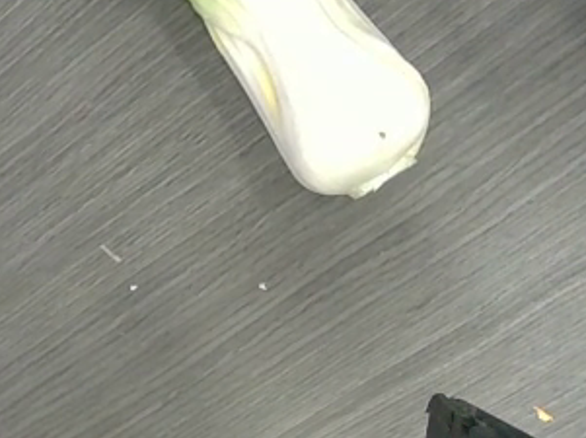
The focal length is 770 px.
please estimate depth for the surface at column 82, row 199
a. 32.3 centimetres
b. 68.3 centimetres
a.
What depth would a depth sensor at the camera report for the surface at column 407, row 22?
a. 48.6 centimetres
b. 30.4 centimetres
b.
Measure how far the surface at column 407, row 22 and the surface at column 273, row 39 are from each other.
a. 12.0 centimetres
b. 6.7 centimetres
b.
